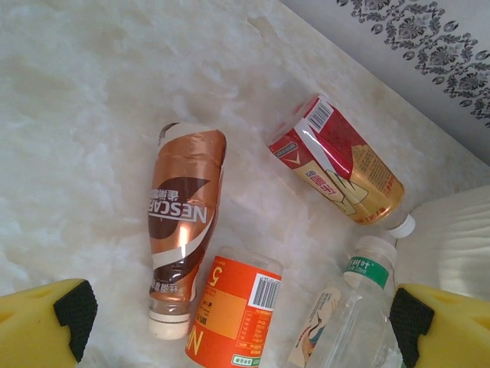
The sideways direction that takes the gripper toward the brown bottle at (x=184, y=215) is left.
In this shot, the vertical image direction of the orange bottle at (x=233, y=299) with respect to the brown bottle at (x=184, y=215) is down.
